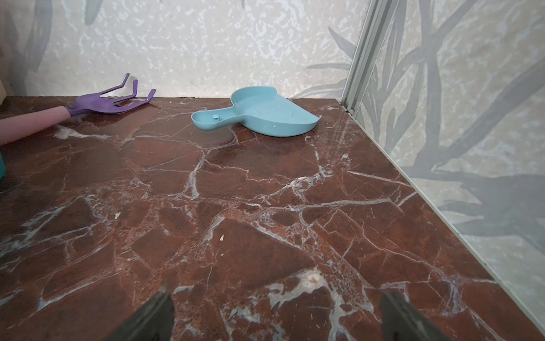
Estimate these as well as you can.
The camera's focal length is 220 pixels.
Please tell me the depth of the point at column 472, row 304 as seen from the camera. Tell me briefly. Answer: The camera is 18.0 centimetres from the point at column 472, row 304.
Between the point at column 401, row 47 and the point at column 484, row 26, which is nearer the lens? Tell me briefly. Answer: Closer: the point at column 484, row 26
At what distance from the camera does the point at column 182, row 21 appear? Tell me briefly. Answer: That's 37.5 centimetres.
